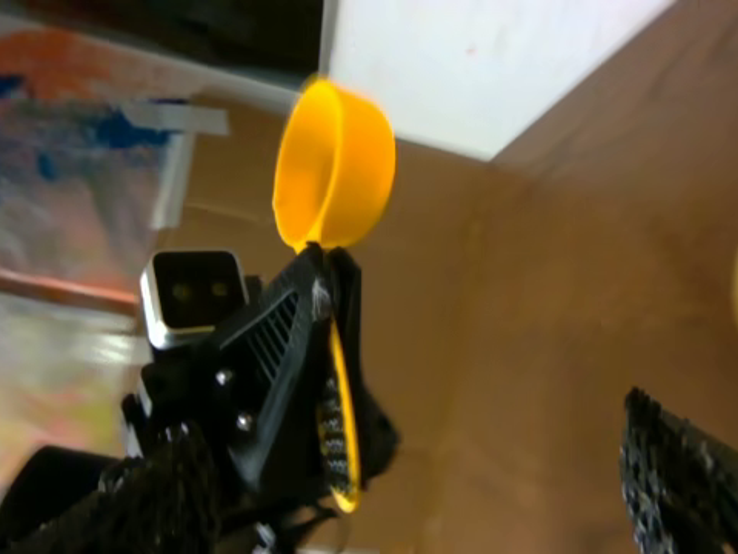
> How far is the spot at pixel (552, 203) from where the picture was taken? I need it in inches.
Looks like 27.7 in.
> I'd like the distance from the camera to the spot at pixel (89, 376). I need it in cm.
Its depth is about 90.0 cm.
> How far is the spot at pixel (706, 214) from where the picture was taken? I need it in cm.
Maybe 40.6 cm.
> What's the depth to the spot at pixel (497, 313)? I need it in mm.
That's 829 mm.
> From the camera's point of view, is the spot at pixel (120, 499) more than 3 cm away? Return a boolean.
True
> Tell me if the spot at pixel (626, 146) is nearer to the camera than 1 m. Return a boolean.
True
